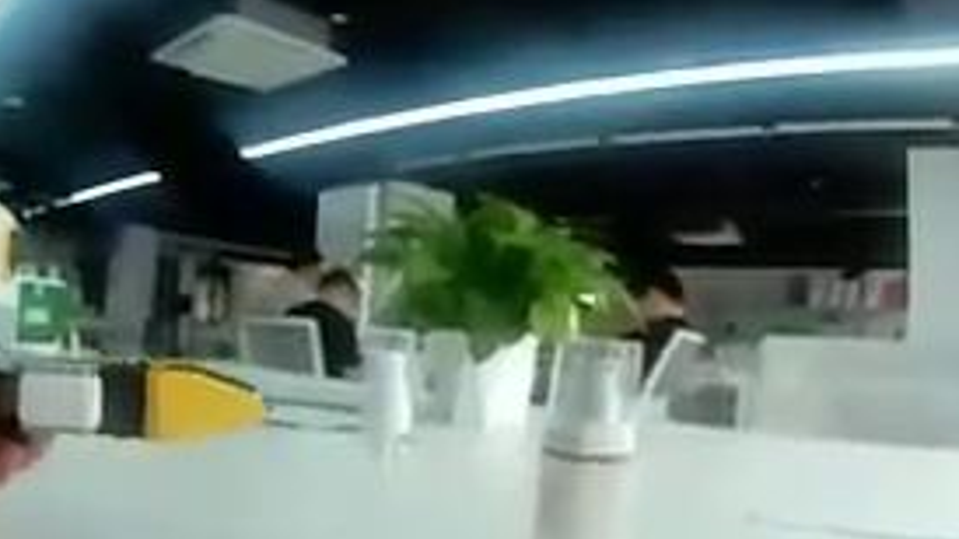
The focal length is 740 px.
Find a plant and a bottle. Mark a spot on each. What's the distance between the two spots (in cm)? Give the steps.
Plant: pixel (495, 274), depth ≈ 94.7 cm
Bottle: pixel (589, 453), depth ≈ 25.2 cm
Difference across the image ≈ 10.3 cm
Depth difference = 94.7 − 25.2 = 69.5 cm
Straight-line distance = √(difference across the image² + depth difference²) = √(10.3² + 69.5²) = 70.3 cm
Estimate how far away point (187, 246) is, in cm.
557.1
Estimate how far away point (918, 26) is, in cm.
313.9
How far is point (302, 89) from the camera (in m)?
4.529
